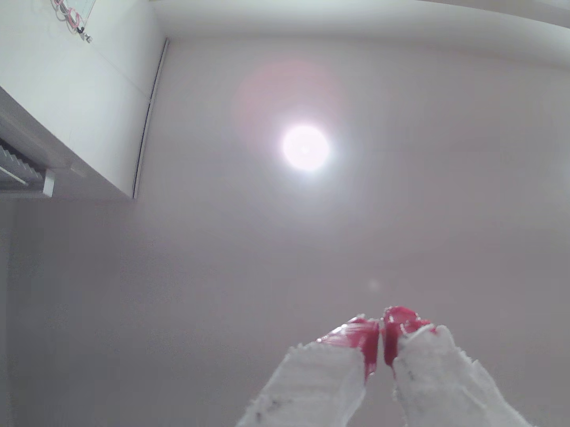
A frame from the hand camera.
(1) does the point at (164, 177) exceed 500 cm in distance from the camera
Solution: No.
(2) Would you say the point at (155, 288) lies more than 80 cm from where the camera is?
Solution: Yes.
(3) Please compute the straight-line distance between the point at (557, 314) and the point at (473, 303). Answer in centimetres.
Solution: 39 cm.
